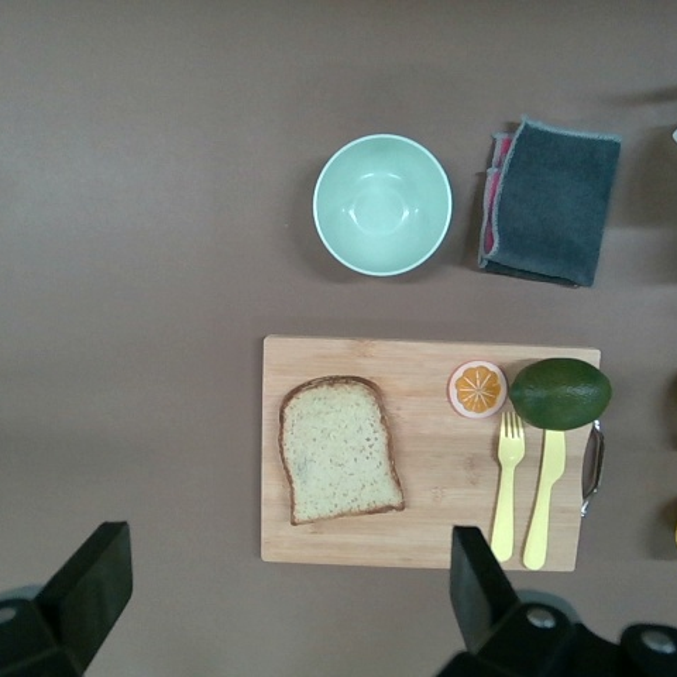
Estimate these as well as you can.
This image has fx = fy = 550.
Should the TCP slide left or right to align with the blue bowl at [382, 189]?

Compared with the jaws, the blue bowl at [382, 189] is off to the right.

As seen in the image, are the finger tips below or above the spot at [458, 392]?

In the image, the finger tips are below the spot at [458, 392].

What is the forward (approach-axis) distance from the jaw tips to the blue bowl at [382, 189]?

Along the tool axis, the blue bowl at [382, 189] sits beyond the tool tip by 366mm.

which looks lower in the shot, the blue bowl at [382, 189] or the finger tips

The finger tips are lower in the shot.

